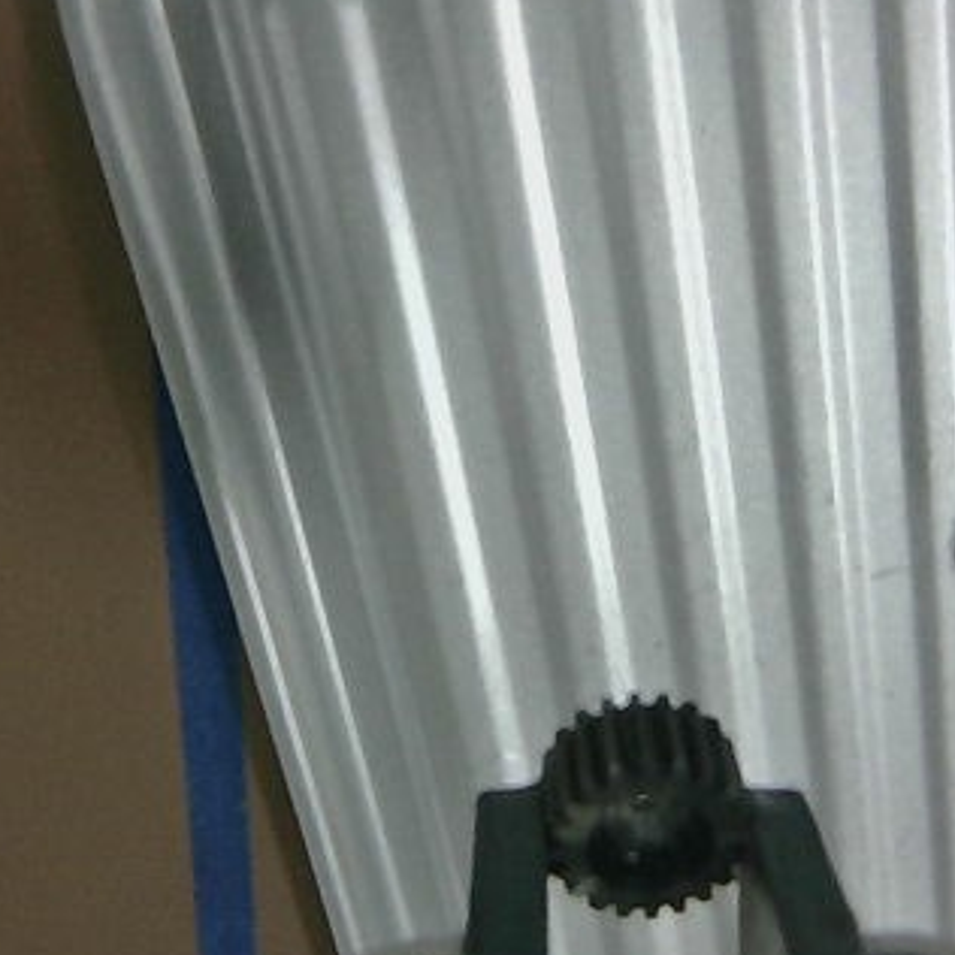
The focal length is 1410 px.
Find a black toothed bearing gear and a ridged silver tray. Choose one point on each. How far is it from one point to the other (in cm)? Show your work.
Black toothed bearing gear: pixel (639, 790), depth ≈ 14.4 cm
Ridged silver tray: pixel (475, 252), depth ≈ 19.8 cm
Gap across the image ≈ 6.3 cm
Depth gap = 19.8 − 14.4 = 5.4 cm
Total distance = √(gap across the image² + depth gap²) = √(6.3² + 5.4²) = 8.3 cm
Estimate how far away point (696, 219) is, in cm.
19.8
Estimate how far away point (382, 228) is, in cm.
19.5
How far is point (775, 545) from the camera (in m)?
0.220
